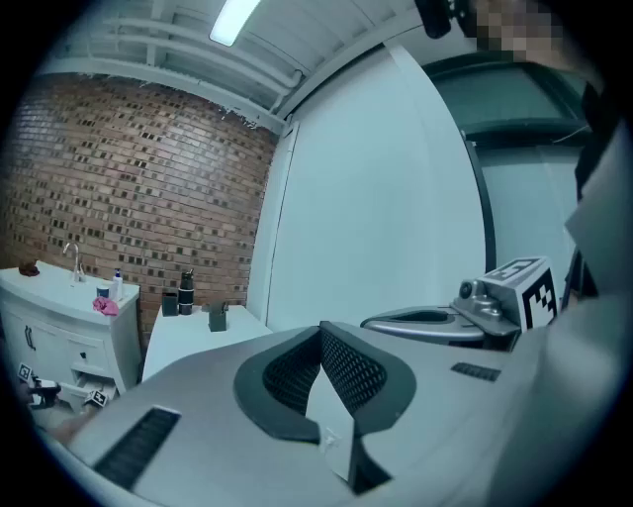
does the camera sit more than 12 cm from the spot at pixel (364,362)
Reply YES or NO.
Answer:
NO
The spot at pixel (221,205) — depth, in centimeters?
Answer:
roughly 105.9 cm
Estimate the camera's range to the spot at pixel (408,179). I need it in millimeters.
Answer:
roughly 421 mm
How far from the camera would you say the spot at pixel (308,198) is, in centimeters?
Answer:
roughly 80.8 cm
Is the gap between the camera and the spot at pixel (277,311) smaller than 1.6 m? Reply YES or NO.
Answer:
YES
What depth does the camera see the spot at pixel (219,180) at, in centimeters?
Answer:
roughly 102.4 cm
